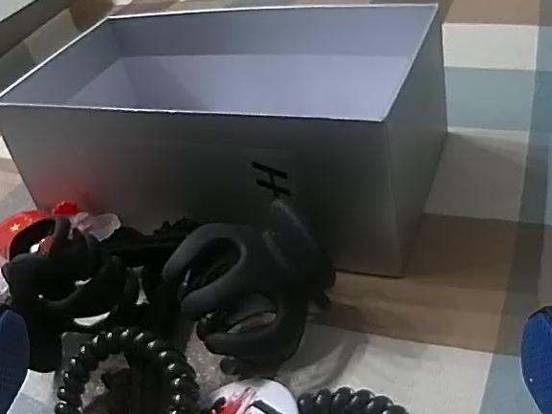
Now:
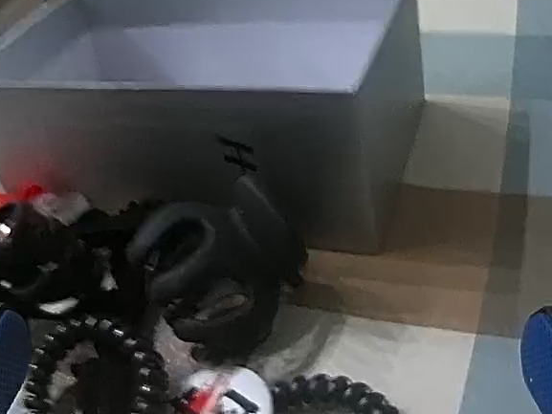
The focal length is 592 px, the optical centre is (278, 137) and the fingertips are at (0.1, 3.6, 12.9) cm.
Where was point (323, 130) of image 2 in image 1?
[352, 157]
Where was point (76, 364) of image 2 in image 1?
[107, 375]
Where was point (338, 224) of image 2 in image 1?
[364, 247]
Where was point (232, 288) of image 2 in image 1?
[262, 306]
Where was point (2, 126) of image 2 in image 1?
[38, 145]
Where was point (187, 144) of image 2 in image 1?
[221, 168]
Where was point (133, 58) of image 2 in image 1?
[166, 84]
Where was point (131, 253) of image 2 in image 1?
[166, 271]
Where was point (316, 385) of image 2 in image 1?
[340, 398]
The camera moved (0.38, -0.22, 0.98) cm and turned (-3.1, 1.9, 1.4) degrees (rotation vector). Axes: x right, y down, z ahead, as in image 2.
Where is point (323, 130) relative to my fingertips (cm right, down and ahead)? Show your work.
Match in image 1: (352, 157)
Lens distortion: small
Without the rotation = (352, 157) rotated by (3.1, -1.9, -1.4) degrees = (332, 123)
Shift in x = 332 - 323 = 9 px, too small to triangulate
Depth ≈ 17.1 cm
Right of the camera = (x - centre x) · depth / focal length = (323 - 278) · 17.1 / 592 = 1.3 cm
Down from the camera = (y - centre y) · depth / focal length = (130 - 137) · 17.1 / 592 = -0.2 cm
Offset = (right, down, depth) - fingertips = (1.3, -0.2, 17.1) - (0.1, 3.6, 12.9) = (1.2, -3.8, 4.2) cm
Is that point where the fingertips would close? no
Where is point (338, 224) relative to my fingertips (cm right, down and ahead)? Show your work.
Match in image 1: (364, 247)
Lens distortion: too large to triangulate
Depth ≈ 19.2 cm
Right of the camera = (x - centre x) · depth / focal length = (338 - 278) · 19.2 / 592 = 1.9 cm
Down from the camera = (y - centre y) · depth / focal length = (224 - 137) · 19.2 / 592 = 2.8 cm
Offset = (right, down, depth) - fingertips = (1.9, 2.8, 19.2) - (0.1, 3.6, 12.9) = (1.8, -0.8, 6.3) cm
Is that point where the fingertips would close? no
